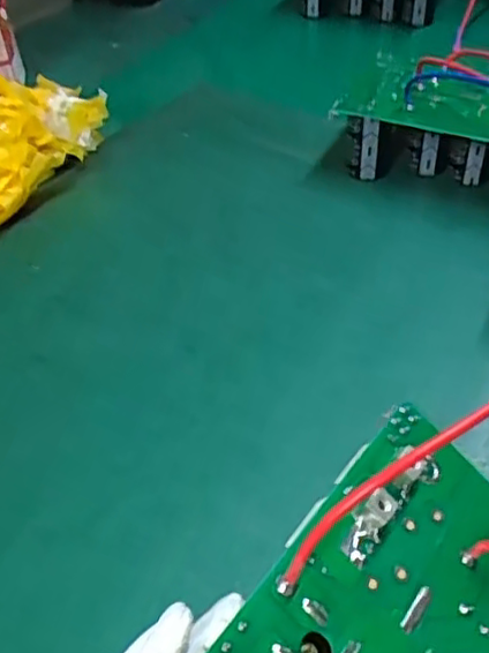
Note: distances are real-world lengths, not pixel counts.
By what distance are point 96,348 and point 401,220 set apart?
0.771 feet

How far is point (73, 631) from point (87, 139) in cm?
37.7

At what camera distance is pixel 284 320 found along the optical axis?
1.483 feet

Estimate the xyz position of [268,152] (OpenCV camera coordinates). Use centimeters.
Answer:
(2.0, -14.3, 59.5)

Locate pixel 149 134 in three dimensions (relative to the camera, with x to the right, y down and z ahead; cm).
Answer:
(-8.2, -16.6, 63.0)

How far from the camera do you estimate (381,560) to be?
0.25m

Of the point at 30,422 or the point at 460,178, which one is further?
the point at 460,178

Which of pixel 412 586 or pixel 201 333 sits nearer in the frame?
pixel 412 586

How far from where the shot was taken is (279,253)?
1.621ft

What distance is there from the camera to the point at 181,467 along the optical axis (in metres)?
0.38

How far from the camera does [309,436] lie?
389mm

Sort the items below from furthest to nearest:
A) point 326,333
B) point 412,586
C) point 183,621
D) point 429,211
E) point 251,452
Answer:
point 429,211
point 326,333
point 251,452
point 412,586
point 183,621

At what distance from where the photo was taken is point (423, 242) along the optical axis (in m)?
0.50

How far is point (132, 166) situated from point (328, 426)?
0.977ft

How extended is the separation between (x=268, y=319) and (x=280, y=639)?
25.7 cm

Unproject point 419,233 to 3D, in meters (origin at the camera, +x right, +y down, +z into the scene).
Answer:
(0.124, -0.066, 0.507)

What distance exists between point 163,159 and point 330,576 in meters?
0.43

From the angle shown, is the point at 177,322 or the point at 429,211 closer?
the point at 177,322

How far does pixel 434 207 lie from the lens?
20.99 inches

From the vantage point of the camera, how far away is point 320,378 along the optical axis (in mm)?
419

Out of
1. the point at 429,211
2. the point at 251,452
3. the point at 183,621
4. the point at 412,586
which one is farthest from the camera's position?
the point at 429,211

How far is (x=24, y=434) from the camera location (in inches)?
15.45

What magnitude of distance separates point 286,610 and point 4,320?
300mm
